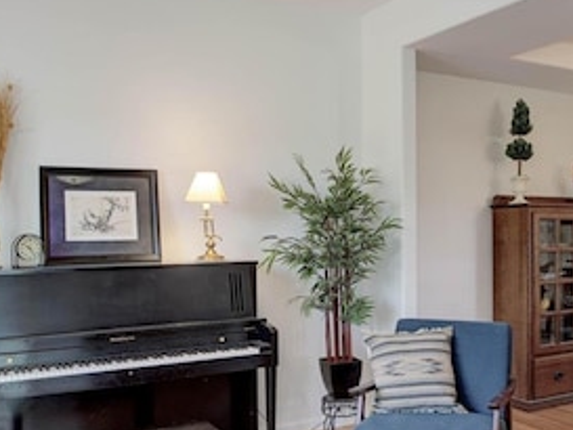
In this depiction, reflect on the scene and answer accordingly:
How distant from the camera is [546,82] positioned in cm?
515

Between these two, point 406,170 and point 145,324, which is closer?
point 145,324

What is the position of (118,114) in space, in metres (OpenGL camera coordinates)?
(-0.88, 0.53, -3.78)

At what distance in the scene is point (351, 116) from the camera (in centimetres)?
438

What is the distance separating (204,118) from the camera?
3967mm

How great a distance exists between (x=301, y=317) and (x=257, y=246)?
0.54 meters

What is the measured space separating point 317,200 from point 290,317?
2.60ft

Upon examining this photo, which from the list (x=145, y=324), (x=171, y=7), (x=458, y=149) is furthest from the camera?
(x=458, y=149)

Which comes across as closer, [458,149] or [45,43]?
[45,43]

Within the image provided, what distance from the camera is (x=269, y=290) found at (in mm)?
4072

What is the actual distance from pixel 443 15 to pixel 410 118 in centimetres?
66

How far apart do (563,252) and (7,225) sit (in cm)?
370

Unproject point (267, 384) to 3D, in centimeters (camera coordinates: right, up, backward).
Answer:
(-9, -86, -331)

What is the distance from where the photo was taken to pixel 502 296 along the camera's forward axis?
4.89m

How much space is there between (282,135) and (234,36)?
0.63 meters

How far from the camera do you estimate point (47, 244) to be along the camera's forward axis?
11.3 feet

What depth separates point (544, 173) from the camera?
17.8 feet

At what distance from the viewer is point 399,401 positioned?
121 inches

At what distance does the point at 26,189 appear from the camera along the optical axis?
3561 mm

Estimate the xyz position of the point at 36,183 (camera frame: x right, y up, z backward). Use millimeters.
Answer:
(-1241, 144, -3584)

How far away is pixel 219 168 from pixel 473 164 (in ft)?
7.11

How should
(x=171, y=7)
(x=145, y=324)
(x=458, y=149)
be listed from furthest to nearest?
1. (x=458, y=149)
2. (x=171, y=7)
3. (x=145, y=324)

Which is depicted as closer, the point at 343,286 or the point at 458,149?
the point at 343,286
